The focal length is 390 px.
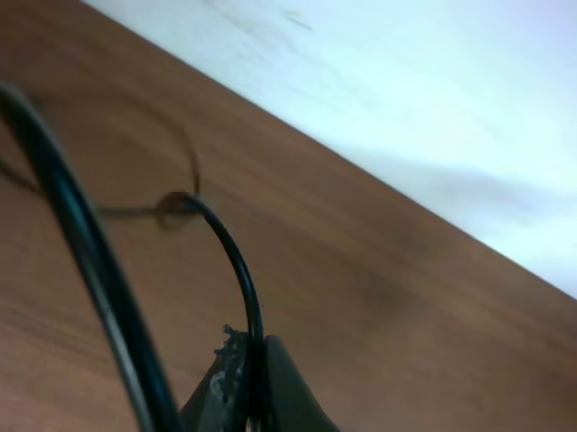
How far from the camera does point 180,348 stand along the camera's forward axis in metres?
0.47

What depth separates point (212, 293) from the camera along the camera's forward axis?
50.0 cm

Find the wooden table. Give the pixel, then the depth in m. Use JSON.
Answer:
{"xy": [382, 299], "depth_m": 0.602}

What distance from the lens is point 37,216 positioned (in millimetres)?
442

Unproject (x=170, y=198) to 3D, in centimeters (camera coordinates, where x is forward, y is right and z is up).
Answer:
(51.3, -15.9, 2.3)

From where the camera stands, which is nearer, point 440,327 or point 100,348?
point 100,348

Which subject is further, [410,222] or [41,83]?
[410,222]

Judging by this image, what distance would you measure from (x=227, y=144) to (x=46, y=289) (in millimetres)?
303

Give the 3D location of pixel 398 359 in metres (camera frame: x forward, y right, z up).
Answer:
(0.583, 0.161, -0.211)

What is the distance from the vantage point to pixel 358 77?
1.652ft

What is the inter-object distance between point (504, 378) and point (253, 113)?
1.932ft

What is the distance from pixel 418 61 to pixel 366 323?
0.36 meters

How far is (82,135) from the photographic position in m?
0.49

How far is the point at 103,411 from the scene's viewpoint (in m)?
0.42

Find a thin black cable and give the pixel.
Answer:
(237,270)

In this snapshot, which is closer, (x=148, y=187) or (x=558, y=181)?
(x=148, y=187)

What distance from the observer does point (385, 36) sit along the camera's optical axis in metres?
0.44

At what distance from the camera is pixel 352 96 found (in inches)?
21.03

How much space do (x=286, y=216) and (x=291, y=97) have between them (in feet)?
0.57
